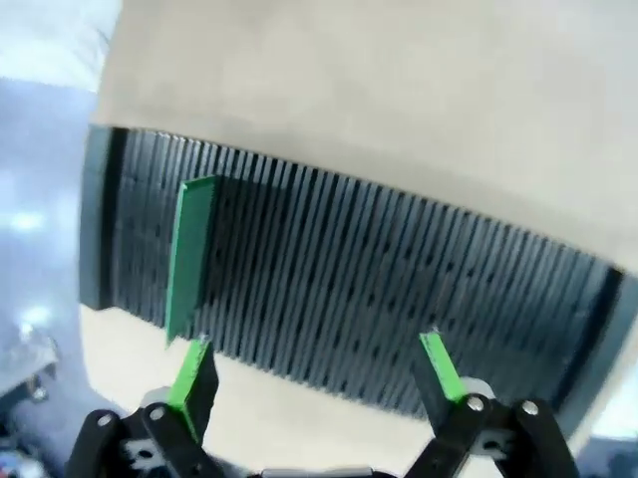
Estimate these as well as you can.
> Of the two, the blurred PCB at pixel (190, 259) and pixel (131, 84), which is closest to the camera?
the blurred PCB at pixel (190, 259)
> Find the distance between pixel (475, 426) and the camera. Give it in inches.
3.8 in
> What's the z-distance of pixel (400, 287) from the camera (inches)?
10.2 in
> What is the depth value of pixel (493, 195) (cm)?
25.2 cm
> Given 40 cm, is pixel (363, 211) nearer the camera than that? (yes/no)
yes
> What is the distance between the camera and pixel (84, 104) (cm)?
133.2 cm
